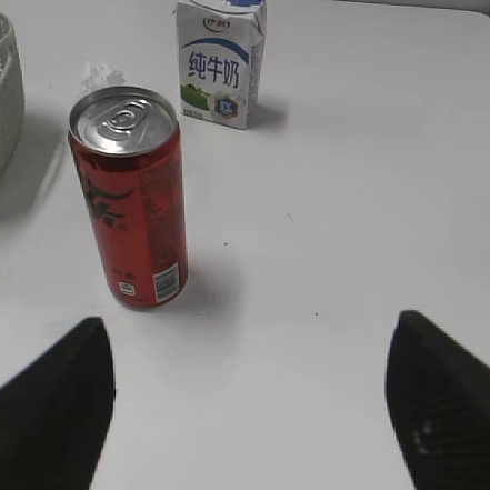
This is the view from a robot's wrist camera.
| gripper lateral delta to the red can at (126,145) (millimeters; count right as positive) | -59 |
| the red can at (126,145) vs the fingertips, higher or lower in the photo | higher |
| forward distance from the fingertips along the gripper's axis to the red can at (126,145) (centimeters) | 16 |
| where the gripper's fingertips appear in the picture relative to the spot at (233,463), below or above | above |
